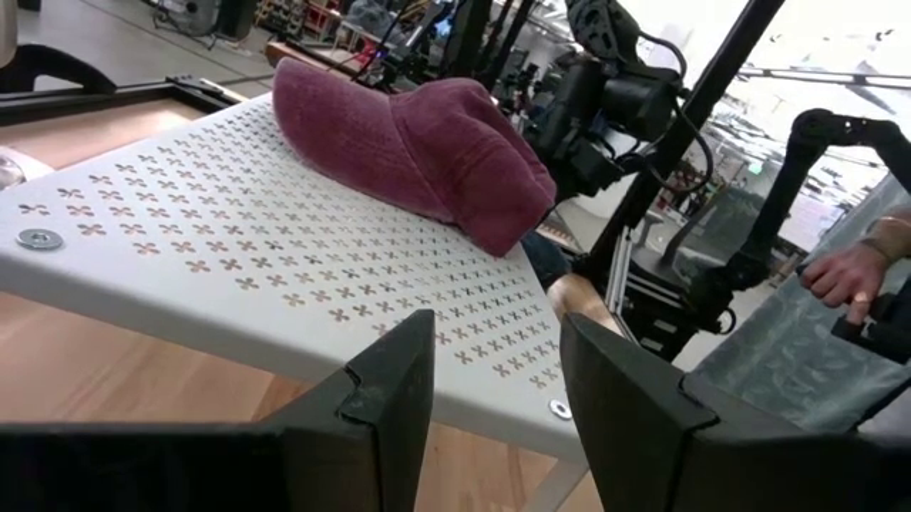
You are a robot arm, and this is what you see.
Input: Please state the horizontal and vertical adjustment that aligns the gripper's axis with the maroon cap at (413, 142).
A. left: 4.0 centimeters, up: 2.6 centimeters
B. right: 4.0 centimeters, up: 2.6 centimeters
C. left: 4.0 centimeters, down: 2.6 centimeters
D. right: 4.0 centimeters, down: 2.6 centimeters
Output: A
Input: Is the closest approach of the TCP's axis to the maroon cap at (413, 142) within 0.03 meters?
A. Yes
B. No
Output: B
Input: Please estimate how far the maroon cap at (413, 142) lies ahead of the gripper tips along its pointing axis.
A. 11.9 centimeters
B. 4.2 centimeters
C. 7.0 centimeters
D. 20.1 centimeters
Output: D
